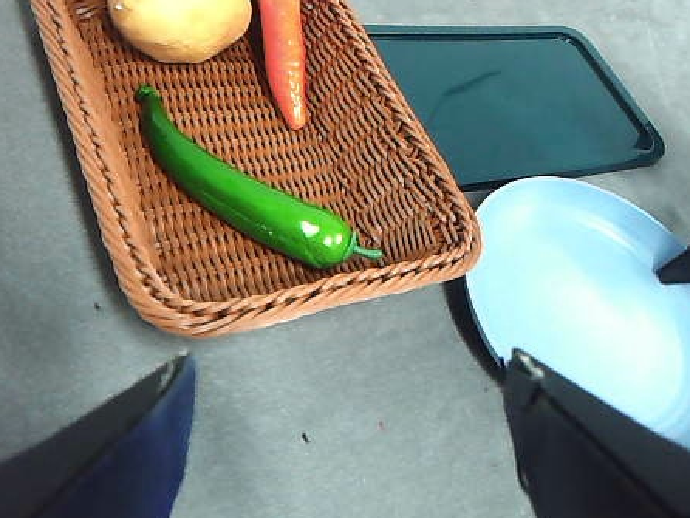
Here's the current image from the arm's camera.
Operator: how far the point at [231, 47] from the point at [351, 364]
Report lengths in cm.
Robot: 23 cm
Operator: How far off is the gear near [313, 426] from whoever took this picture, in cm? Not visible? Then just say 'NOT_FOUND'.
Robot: NOT_FOUND
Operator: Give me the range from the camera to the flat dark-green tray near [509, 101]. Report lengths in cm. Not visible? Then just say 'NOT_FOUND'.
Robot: 56 cm
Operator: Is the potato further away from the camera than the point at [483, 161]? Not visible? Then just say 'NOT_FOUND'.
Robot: no
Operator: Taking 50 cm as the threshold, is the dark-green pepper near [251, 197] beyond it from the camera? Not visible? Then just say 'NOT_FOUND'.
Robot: no
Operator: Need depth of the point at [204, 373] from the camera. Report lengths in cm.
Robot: 35 cm
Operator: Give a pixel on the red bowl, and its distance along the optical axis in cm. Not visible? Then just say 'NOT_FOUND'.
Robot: NOT_FOUND
